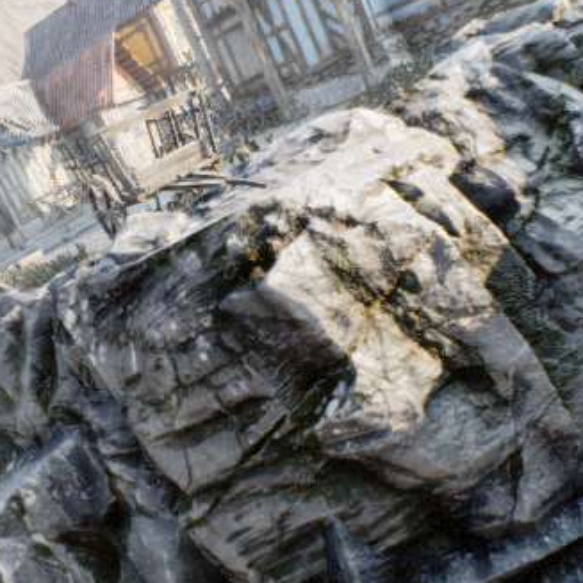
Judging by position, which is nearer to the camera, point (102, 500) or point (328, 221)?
point (328, 221)

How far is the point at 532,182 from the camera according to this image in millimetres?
6737

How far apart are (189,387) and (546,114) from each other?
540 centimetres

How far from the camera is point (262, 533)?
6.68 m

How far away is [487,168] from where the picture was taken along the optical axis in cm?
676

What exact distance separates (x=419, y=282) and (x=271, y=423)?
2.11 meters

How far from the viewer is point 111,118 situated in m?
23.9

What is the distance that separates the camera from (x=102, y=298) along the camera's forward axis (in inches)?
245

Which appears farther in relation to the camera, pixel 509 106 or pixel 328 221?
pixel 509 106

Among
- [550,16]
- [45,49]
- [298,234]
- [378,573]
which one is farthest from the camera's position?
[45,49]

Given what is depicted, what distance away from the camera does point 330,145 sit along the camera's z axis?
6.40 m

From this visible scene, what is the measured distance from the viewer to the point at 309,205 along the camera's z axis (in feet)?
18.9

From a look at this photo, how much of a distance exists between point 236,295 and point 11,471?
469 centimetres

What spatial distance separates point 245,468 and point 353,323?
6.56ft

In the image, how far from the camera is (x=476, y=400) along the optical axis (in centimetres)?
647

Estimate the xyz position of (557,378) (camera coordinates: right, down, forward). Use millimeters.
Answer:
(2675, 853, 6657)

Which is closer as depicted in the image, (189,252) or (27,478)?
(189,252)

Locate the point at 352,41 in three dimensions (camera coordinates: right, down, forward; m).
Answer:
(1.44, -6.24, 14.05)

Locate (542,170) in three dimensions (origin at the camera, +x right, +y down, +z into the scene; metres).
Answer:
(2.74, -1.41, 6.87)

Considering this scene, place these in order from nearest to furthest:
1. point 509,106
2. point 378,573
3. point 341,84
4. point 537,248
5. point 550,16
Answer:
1. point 537,248
2. point 378,573
3. point 509,106
4. point 550,16
5. point 341,84

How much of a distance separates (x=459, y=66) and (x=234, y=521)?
6383mm

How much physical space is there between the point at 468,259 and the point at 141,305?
3502mm

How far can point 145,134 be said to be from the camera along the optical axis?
2609cm
